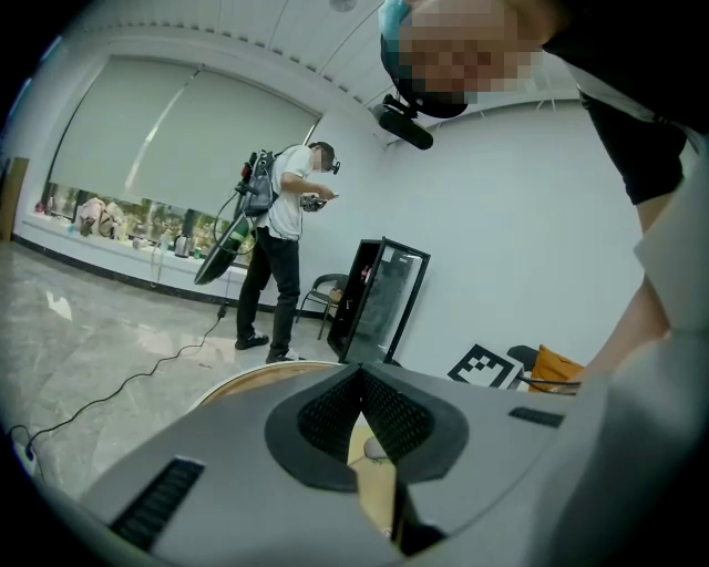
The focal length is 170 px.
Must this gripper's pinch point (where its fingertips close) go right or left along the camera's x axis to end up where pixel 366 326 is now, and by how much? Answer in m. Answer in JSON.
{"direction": "right", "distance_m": 0.062}

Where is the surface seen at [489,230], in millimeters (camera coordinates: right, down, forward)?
(965, -369, 1006)

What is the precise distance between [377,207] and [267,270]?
5.417 feet

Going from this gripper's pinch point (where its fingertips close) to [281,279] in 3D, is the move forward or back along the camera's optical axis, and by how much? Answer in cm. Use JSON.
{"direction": "forward", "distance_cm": 81.8}

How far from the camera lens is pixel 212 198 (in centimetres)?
128.2

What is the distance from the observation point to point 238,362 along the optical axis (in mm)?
832

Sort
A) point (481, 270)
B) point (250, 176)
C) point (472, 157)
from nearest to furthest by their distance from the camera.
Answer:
1. point (250, 176)
2. point (481, 270)
3. point (472, 157)

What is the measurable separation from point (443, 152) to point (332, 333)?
221.5 cm

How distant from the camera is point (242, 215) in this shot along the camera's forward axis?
2.401ft

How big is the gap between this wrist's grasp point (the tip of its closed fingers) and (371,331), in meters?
1.220

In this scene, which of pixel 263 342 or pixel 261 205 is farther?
pixel 263 342

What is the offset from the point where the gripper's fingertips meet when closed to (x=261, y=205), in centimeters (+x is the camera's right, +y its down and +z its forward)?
(-51.5, -45.9, 66.7)

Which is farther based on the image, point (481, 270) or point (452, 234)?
point (452, 234)

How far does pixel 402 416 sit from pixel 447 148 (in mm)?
2193

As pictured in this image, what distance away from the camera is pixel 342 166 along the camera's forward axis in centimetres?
180.8

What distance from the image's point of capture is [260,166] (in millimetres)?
737

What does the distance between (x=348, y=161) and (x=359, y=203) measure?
561 millimetres

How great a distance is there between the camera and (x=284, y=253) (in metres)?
0.895

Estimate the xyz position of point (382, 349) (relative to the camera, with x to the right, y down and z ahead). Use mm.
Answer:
(207, 549, 1275)

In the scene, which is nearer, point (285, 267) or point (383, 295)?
point (285, 267)

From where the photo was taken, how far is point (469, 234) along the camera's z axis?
112.5cm

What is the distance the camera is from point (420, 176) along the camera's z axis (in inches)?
63.61

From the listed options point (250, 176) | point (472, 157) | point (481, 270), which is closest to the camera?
point (250, 176)

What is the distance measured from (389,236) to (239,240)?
4.829 ft

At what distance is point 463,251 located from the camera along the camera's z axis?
3.753 feet

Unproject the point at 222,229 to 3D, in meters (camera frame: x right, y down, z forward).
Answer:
(-1.412, -0.540, 1.429)

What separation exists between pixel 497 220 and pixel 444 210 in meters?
0.479
